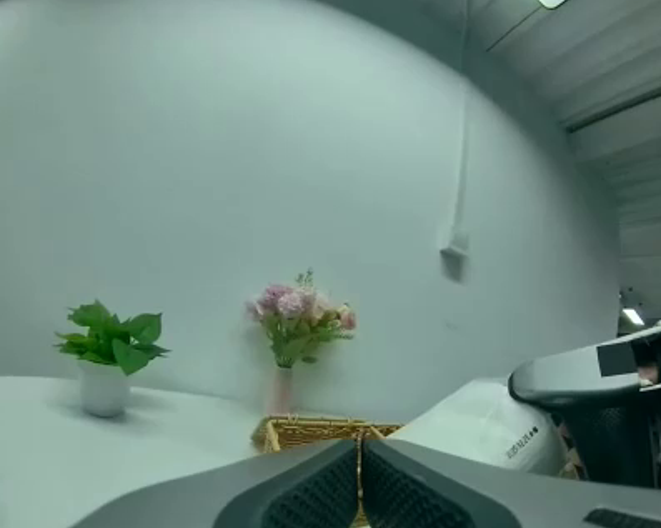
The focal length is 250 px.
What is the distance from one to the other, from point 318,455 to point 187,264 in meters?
0.633

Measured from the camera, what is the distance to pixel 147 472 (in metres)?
0.232

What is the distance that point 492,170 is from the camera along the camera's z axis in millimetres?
982

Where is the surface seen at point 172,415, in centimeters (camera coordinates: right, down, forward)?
(-32.9, 28.5, 40.9)

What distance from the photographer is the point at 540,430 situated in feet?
0.307

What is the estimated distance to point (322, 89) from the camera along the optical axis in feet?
2.600

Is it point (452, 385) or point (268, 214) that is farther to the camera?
point (452, 385)

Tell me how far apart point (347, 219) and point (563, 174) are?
1.604 meters

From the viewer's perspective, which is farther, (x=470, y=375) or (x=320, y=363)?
(x=470, y=375)

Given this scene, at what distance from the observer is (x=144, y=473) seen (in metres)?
0.227

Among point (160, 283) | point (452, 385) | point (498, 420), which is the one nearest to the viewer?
point (498, 420)

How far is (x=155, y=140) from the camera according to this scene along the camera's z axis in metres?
0.626

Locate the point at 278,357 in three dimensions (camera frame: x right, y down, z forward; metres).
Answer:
(-0.118, 0.202, 0.527)

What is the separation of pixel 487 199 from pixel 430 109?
1.409 feet

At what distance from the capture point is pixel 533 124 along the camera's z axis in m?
1.213

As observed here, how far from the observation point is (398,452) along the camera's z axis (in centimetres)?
7.7

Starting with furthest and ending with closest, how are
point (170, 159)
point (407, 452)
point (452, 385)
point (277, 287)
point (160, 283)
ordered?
point (452, 385) > point (170, 159) > point (160, 283) > point (277, 287) > point (407, 452)

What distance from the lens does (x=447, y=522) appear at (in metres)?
0.041

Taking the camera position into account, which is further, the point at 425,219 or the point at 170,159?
the point at 425,219

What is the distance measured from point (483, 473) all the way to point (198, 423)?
531mm

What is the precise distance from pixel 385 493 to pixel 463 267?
0.905 meters

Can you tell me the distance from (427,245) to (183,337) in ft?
2.494

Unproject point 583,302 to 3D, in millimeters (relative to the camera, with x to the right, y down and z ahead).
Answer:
(1605, 161, 1143)
